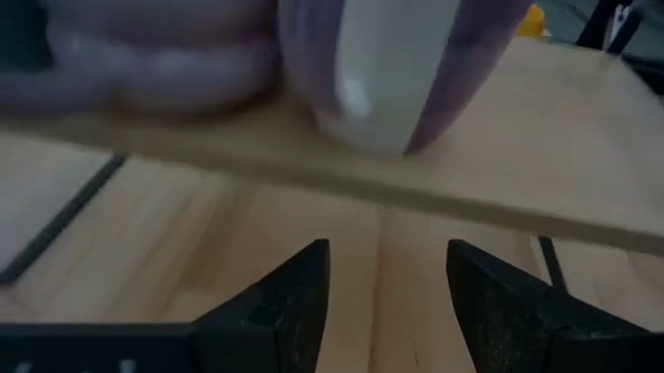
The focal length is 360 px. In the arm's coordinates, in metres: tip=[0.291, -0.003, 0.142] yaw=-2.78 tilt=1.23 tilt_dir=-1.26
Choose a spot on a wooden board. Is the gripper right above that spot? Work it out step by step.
Wooden board: at (566, 159)
Going straight down, the gripper lands: below the picture
Gap right in the picture ≈ 0.085 m
Gap up in the picture ≈ 0.066 m
Picture right, in the arm's axes = (cos(yaw), sin(yaw)) = (cos(-2.78), sin(-2.78)) = (-0.935, -0.354)
Picture up, in the arm's axes = (-sin(yaw), cos(yaw)) = (0.354, -0.935)
Move = gap right × picture right + gap up × picture up = 0.085 × (-0.935, -0.354) + 0.066 × (0.354, -0.935) = (-0.056, -0.092) m
Goal = tip + move = (0.291, -0.003) + (-0.056, -0.092) = (0.235, -0.095) m
Distance to move = √((-0.056)² + (-0.092)²) = 0.108 m
Lined up (within 0.02 m)? 0.108 ≥ 0.02, so no
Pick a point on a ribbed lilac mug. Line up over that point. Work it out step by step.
Ribbed lilac mug: at (394, 52)
Going straight down, the gripper lands: below the picture
Gap right in the picture ≈ -0.007 m
Gap up in the picture ≈ 0.037 m
Picture right, in the arm's axes = (cos(yaw), sin(yaw)) = (cos(-2.78), sin(-2.78)) = (-0.935, -0.354)
Picture up, in the arm's axes = (-sin(yaw), cos(yaw)) = (0.354, -0.935)
Move = gap right × picture right + gap up × picture up = -0.007 × (-0.935, -0.354) + 0.037 × (0.354, -0.935) = (0.020, -0.032) m
Goal = tip + move = (0.291, -0.003) + (0.020, -0.032) = (0.311, -0.035) m
Distance to move = √(0.020² + (-0.032)²) = 0.038 m
Lined up already (within 0.02 m)? 0.038 ≥ 0.02, so no
